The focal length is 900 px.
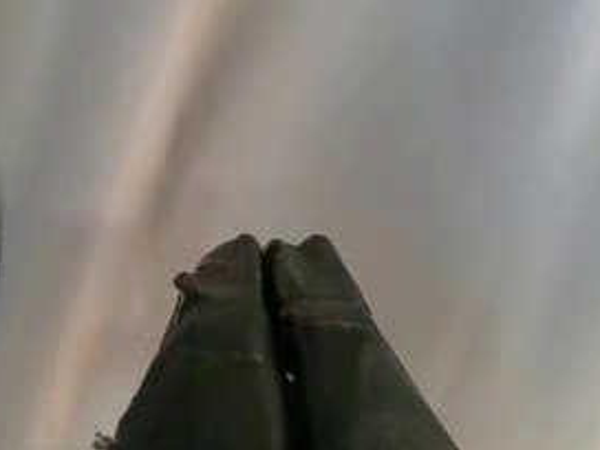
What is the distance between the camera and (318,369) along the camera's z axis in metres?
0.079

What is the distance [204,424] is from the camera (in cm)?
7.3

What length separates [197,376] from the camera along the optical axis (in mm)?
77

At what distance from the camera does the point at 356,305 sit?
0.085m

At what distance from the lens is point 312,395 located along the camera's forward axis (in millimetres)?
78
